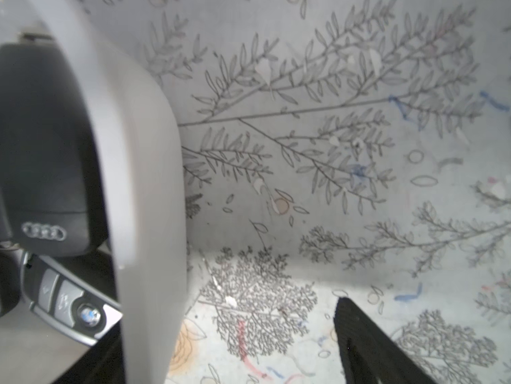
- the silver-edged key at 73,304 lateral side: Left.
- the silver-edged key at 73,304 distance from lens: 4.0 inches.
